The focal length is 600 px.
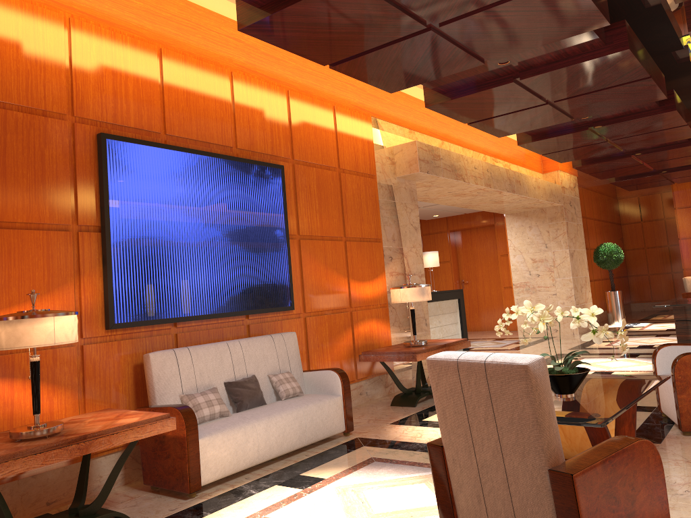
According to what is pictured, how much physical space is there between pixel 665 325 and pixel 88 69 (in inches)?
497

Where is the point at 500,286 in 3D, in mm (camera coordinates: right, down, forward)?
(3945, 1323, 15231)

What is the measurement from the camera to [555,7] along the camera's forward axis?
15.0 ft

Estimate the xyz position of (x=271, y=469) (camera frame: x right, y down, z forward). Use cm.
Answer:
(-55, 173, 442)

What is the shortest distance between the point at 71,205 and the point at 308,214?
260cm

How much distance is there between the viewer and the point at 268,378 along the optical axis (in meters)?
5.11

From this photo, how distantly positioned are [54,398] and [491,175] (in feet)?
24.5

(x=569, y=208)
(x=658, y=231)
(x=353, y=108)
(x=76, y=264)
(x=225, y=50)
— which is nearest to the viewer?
(x=76, y=264)

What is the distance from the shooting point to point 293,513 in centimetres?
348

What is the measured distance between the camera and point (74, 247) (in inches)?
167

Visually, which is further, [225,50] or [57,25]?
[225,50]

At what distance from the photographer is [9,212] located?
3.89m

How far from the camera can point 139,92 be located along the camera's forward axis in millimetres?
4816

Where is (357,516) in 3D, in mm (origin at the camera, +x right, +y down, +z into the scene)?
(66, 1575, 3340)

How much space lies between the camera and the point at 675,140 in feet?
32.0

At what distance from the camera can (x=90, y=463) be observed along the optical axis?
416 centimetres

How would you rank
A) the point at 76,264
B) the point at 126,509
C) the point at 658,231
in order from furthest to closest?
the point at 658,231 > the point at 76,264 > the point at 126,509

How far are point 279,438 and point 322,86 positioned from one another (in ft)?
13.2

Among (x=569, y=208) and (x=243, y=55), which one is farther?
(x=569, y=208)

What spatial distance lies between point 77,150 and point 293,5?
1870mm

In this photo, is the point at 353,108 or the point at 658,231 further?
the point at 658,231

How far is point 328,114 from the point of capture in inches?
270

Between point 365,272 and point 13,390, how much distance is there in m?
4.06
